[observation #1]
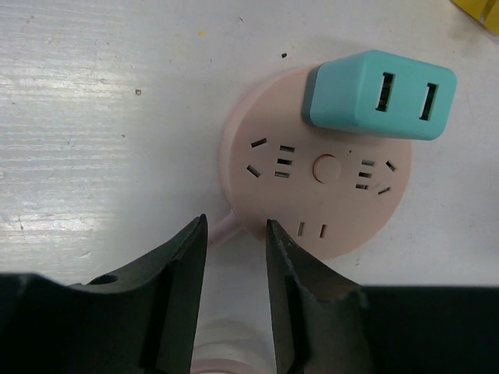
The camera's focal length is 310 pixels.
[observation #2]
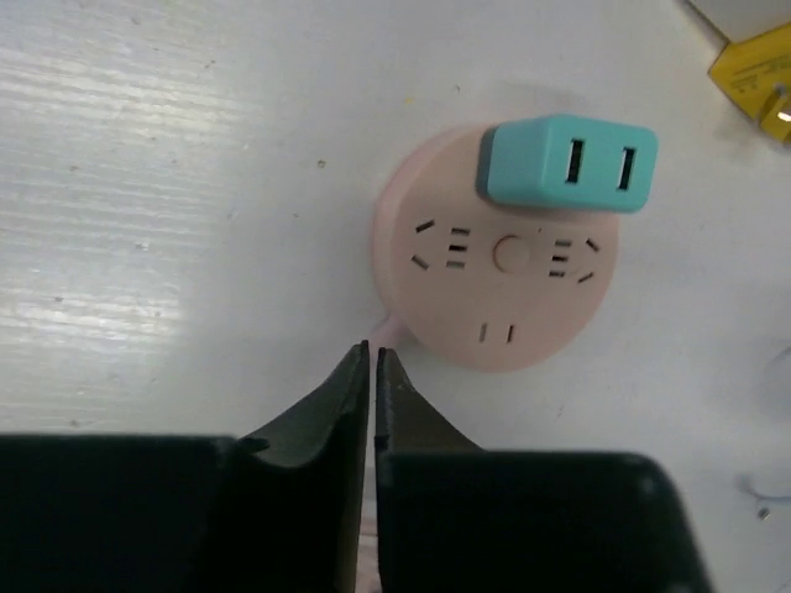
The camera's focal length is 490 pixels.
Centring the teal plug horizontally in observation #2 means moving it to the left.
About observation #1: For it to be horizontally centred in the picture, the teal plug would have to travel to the left.
